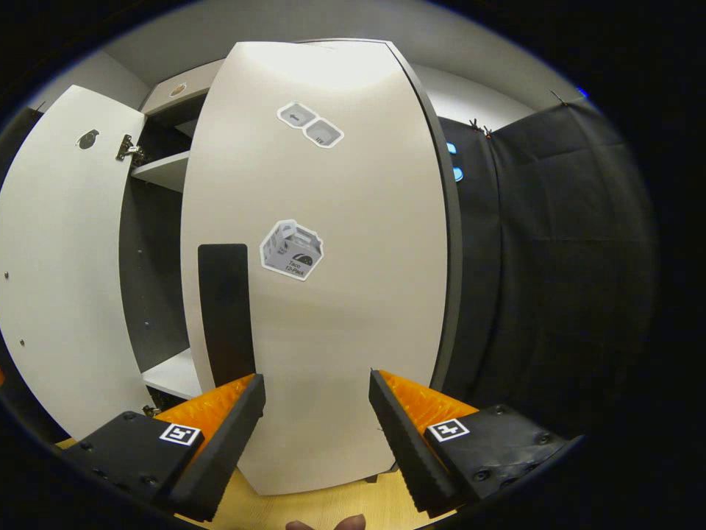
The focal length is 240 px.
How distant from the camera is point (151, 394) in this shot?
9.89 inches

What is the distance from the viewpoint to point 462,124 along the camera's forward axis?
3.066ft

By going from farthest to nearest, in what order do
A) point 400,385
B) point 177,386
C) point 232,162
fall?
point 177,386
point 232,162
point 400,385

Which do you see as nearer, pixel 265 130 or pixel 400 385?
pixel 400 385

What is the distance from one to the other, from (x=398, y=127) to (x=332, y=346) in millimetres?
276

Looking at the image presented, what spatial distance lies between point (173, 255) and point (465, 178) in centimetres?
109.5

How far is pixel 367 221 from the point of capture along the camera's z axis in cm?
21.7

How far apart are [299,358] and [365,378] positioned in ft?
0.247

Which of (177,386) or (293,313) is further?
(177,386)

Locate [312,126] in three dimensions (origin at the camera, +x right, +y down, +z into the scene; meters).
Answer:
(-0.035, -0.165, 0.205)

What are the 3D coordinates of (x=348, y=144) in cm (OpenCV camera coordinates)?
(0.1, -13.9, 21.2)

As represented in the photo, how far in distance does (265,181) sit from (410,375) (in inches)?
10.82

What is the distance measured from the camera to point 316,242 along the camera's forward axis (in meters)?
0.209

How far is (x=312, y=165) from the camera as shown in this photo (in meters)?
0.206

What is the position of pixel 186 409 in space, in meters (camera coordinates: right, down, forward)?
(-0.077, 0.081, 0.072)

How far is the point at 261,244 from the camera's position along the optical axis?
7.88 inches

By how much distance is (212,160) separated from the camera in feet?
0.614

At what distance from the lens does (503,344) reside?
0.822m

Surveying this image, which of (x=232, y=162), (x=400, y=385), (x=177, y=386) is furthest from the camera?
(x=177, y=386)

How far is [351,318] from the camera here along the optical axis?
0.715 feet

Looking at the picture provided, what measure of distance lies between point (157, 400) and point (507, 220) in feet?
4.373

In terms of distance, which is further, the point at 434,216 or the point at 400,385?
the point at 434,216

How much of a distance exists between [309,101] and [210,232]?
0.650 feet
